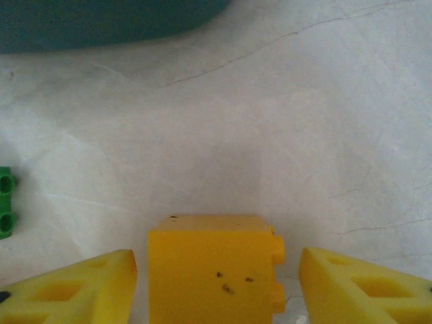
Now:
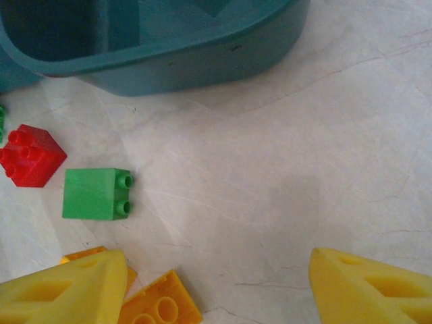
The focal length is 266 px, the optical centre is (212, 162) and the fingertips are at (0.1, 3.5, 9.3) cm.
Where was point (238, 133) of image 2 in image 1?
[168, 112]
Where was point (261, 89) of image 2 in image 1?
[197, 52]
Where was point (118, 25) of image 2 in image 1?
out of view
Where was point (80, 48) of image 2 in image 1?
out of view
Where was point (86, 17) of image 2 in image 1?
out of view
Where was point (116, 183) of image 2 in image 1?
out of view
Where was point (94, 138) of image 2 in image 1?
out of view
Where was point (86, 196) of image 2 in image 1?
out of view
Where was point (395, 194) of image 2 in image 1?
[358, 187]
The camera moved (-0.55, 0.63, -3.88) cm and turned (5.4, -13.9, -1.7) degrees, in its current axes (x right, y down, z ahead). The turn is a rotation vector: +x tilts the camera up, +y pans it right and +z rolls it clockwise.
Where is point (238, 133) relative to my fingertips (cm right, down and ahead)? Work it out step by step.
In image 1: (168, 112)
Lens distortion: small
With the camera's turn undone = (168, 112) rotated by (-5.4, 13.9, 1.7) degrees = (234, 138)
Parallax in y = 138 - 133 = 5 px, too small to triangulate
Depth by eye: about 15.7 cm
Right of the camera = (x - centre x) * depth / focal length = (238 - 212) * 15.7 / 266 = 1.5 cm
Down from the camera = (y - centre y) * depth / focal length = (133 - 162) * 15.7 / 266 = -1.7 cm
Offset = (right, down, depth) - fingertips = (1.5, -1.7, 15.7) - (0.1, 3.5, 9.3) = (1.4, -5.2, 6.4) cm
Would closing now pinch that exact spot? no
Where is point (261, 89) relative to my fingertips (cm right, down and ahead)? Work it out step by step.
In image 1: (197, 52)
Lens distortion: small
With the camera's turn undone = (197, 52) rotated by (-5.4, 13.9, 1.7) degrees = (264, 79)
Parallax in y = 79 - 89 = -10 px
Pixels from centre = 79 - 162 = -83 px
Depth = (focal length * move down - pixels from centre * move ahead) / parallax = (266 * 0.63 - (-83) * (-3.88)) / (-10) = (167.58 - 322.04) / (-10) = -154.46 / (-10) = 15.4 cm
Right of the camera = (x - centre x) * depth / focal length = (261 - 212) * 15.4 / 266 = 2.8 cm
Down from the camera = (y - centre y) * depth / focal length = (89 - 162) * 15.4 / 266 = -4.2 cm
Offset = (right, down, depth) - fingertips = (2.8, -4.2, 15.4) - (0.1, 3.5, 9.3) = (2.7, -7.7, 6.1) cm
Would closing now pinch that exact spot? no
